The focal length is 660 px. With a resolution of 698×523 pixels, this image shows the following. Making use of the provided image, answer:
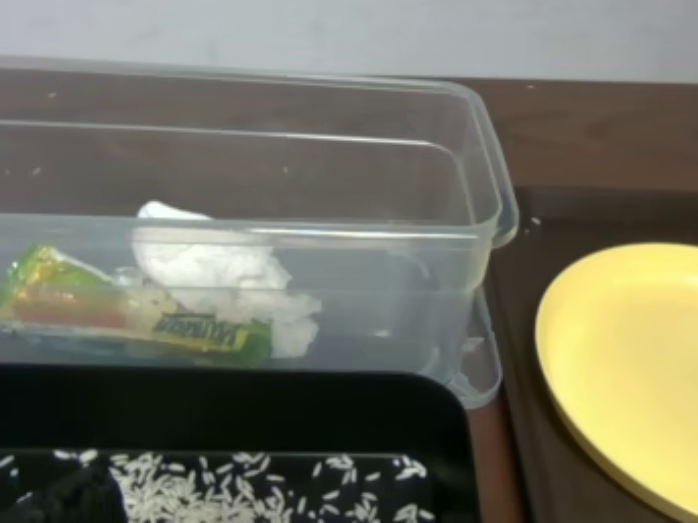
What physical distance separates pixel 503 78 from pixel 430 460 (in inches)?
16.68

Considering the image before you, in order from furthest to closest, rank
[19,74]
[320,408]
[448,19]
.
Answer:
[448,19] → [19,74] → [320,408]

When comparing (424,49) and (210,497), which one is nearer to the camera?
(210,497)

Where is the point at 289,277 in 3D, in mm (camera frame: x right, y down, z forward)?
(-22, 6, 255)

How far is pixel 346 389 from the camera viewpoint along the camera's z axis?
0.26 m

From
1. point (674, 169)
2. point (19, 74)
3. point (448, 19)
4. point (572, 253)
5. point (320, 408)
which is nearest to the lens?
point (320, 408)

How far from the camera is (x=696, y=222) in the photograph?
16.34 inches

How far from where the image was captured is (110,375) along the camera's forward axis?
0.26 metres

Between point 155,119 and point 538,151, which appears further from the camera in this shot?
point 538,151

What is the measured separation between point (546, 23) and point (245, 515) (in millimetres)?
485

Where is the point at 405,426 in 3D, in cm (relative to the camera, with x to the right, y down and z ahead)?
(2.3, 6.7, 26.6)

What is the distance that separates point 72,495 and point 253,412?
178 millimetres

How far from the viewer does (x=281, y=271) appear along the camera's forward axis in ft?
0.83

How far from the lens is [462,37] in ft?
1.87

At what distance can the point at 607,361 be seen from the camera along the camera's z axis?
31.6 cm

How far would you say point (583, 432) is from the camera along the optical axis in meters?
0.27

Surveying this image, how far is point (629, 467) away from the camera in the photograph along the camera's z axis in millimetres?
268

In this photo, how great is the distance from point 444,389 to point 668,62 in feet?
1.60

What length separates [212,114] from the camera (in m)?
0.34

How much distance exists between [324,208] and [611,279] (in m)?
0.17

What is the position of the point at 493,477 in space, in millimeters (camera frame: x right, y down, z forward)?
(59, 89, 265)

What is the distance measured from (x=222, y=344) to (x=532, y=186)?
0.782 ft

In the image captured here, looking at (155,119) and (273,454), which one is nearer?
(273,454)
